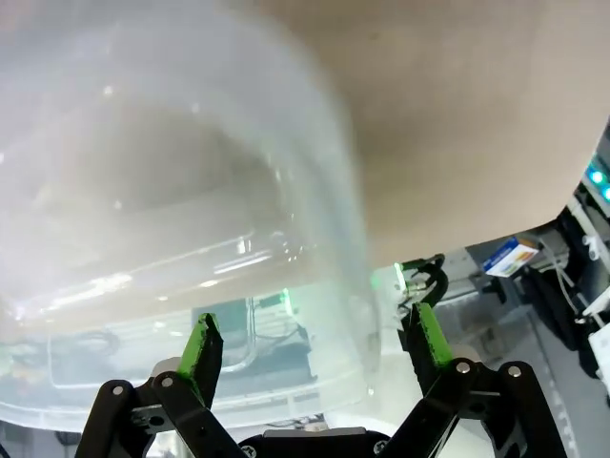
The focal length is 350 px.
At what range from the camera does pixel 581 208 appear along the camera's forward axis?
1102 mm

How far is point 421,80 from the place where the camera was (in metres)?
0.137

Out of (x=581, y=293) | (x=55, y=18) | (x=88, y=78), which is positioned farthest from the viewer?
(x=581, y=293)

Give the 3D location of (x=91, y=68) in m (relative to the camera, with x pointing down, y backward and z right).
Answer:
(-0.065, -0.105, -0.083)

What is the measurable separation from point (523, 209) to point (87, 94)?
287 millimetres

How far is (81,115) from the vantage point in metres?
0.119

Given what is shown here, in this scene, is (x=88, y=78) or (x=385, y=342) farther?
(x=385, y=342)

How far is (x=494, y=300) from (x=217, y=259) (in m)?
2.690

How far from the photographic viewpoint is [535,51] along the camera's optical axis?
12.6 cm

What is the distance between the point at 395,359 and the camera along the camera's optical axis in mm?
317

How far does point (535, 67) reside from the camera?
133mm

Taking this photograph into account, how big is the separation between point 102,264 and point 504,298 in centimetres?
250.5

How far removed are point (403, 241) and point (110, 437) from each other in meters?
0.209

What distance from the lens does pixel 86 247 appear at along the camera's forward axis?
182 mm

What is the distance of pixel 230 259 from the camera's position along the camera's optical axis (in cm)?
21.3

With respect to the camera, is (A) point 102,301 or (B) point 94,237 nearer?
(B) point 94,237

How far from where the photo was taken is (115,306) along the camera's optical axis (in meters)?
0.235

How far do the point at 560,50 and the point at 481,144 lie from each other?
74mm

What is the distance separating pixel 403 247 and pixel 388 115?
0.376ft

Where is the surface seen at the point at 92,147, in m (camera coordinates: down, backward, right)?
(-0.040, -0.133, -0.096)

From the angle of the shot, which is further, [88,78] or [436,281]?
[436,281]

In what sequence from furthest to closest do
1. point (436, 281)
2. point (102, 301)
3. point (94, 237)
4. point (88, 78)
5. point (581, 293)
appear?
point (581, 293) → point (436, 281) → point (102, 301) → point (94, 237) → point (88, 78)

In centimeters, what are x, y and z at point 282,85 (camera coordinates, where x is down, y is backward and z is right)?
(-6.0, -13.0, -0.9)
